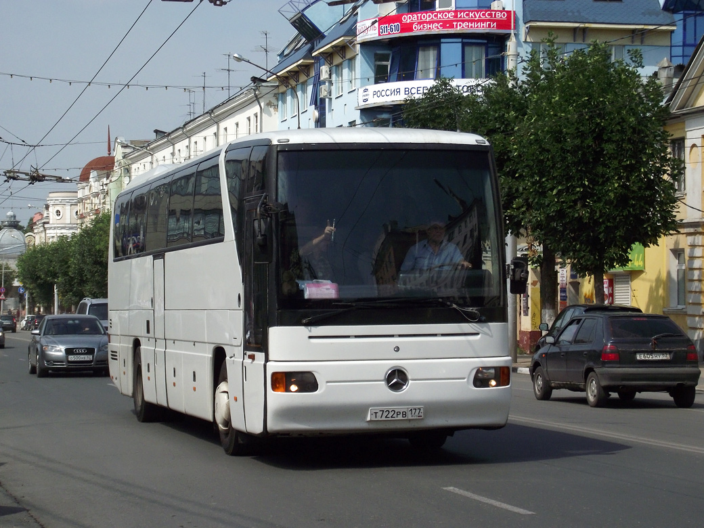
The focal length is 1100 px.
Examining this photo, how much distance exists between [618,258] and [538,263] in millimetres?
3444

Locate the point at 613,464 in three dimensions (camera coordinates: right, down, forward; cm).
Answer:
(252, 193, 1059)

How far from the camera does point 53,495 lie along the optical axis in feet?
30.8

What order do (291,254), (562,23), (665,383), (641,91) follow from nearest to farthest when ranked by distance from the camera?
(291,254) < (665,383) < (641,91) < (562,23)

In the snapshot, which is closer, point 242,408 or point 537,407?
point 242,408

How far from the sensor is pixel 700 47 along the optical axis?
3391 cm

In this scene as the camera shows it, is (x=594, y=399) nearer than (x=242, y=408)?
No

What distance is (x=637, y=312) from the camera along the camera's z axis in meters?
19.6

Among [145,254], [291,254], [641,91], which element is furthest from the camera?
[641,91]

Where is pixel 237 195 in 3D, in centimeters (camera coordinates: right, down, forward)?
(-114, -68, 1102)

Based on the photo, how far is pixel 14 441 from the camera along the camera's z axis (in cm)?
1357

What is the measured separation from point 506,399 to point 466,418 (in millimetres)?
441

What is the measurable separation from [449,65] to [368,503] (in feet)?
131

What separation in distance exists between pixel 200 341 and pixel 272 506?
13.8 feet

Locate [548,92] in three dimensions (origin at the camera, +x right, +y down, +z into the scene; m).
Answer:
(5.21, -4.55, 29.11)

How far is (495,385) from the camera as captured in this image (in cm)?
1037

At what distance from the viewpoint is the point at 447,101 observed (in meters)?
35.8

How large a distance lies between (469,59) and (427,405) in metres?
38.7

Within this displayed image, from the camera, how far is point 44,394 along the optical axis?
71.1 feet

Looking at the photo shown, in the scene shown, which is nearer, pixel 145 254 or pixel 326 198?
pixel 326 198

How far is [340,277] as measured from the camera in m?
9.97

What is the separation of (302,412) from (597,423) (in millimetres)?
6689

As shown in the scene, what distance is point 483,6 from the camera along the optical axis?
1901 inches
